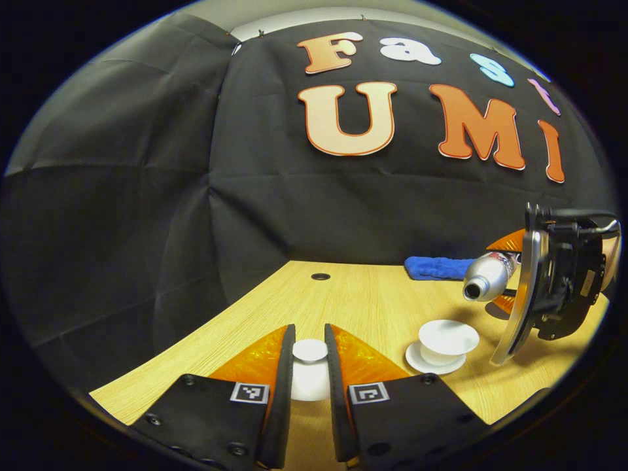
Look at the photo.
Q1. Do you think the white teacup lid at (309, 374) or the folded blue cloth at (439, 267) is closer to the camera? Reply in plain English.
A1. the white teacup lid

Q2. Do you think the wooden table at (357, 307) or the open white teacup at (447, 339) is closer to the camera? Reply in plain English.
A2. the open white teacup

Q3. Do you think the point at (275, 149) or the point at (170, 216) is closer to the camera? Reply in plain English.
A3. the point at (170, 216)

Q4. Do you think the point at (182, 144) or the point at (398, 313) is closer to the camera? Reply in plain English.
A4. the point at (398, 313)

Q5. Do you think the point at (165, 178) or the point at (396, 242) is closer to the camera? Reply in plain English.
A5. the point at (165, 178)

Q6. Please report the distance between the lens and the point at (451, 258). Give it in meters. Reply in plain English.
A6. The depth is 0.594m.

